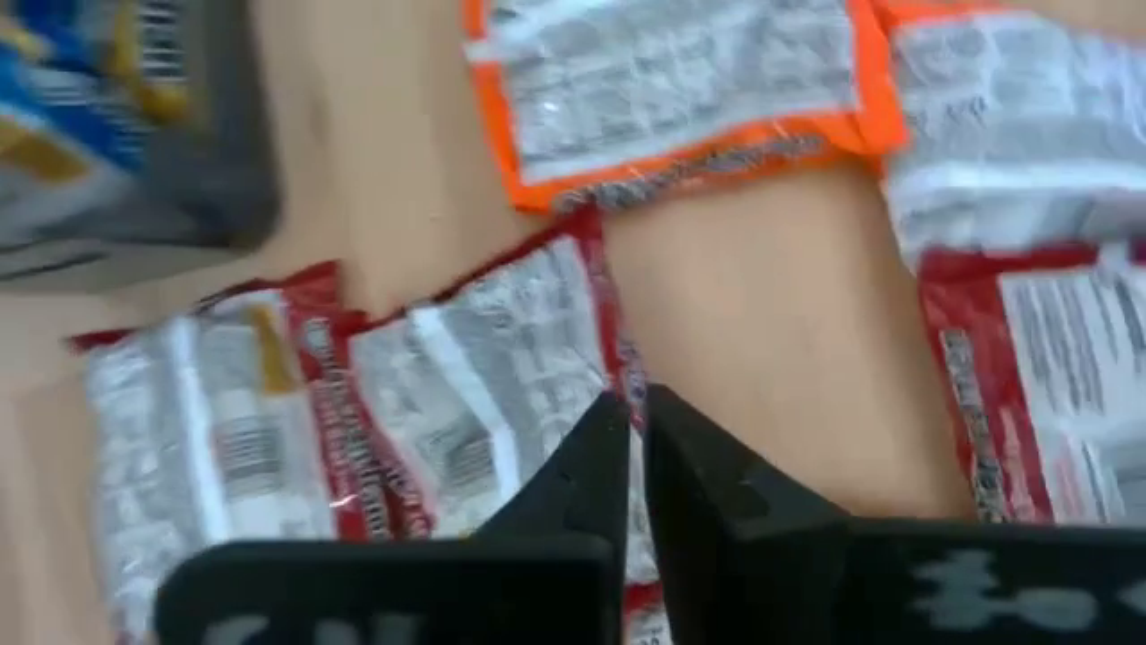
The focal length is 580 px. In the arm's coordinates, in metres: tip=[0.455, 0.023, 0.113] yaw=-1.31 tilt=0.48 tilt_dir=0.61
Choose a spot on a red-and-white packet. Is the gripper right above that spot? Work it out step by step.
Red-and-white packet: at (477, 404)
Where the gripper would land: (649, 397)
Offset right in the picture ~ -0.058 m
Offset up in the picture ~ -0.002 m
Picture right, in the arm's axes = (cos(yaw), sin(yaw)) = (cos(-1.31), sin(-1.31)) = (0.258, -0.966)
Picture up, in the arm's axes = (-sin(yaw), cos(yaw)) = (0.966, 0.258)
Move = offset right * picture right + offset up * picture up = -0.058 * (0.258, -0.966) + (-0.002) * (0.966, 0.258) = (-0.017, 0.056) m
Target = tip + move = (0.455, 0.023) + (-0.017, 0.056) = (0.438, 0.079) m
Distance to move = sqrt((-0.017)**2 + 0.056**2) = 0.059 m
Lined up (within 0.02 m)? 0.059 >= 0.02, so no
